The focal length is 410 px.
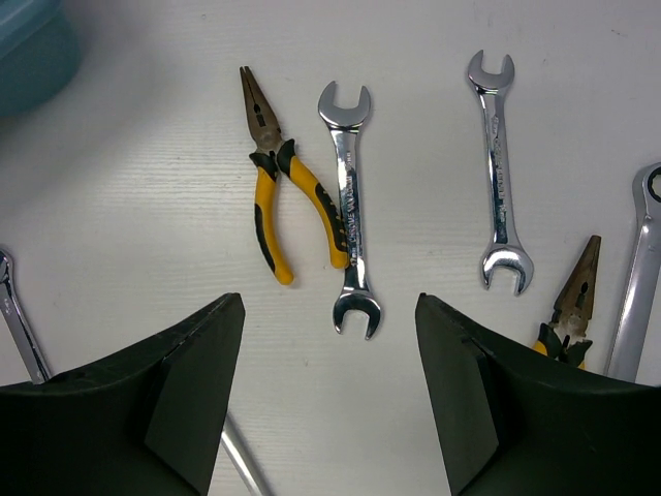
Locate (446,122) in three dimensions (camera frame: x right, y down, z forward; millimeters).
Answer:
(85, -88, 287)

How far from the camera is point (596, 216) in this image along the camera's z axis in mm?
275

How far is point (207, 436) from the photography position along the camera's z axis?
109 millimetres

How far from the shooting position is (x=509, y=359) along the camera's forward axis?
3.26 inches

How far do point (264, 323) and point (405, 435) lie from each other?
0.402 ft

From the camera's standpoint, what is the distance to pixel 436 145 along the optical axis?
0.940ft

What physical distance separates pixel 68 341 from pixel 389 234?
248 mm

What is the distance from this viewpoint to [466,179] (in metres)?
0.283

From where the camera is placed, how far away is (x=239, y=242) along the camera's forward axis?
29.3cm

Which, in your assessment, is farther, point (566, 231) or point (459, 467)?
point (566, 231)

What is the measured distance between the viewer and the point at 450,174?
0.284 metres

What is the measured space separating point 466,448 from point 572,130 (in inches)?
10.43

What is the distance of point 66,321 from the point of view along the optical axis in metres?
0.299

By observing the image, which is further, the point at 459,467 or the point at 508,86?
the point at 508,86

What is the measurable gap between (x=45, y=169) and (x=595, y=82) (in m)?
0.407

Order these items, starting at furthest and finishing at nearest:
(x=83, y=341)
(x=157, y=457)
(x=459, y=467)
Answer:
(x=83, y=341) > (x=459, y=467) > (x=157, y=457)

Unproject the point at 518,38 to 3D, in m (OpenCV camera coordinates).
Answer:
(0.137, -0.148, 0.287)

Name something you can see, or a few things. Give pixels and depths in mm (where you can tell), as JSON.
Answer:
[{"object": "ring-ended wrench", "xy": [640, 269]}, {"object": "silver wrench", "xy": [349, 207], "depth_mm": 286}]
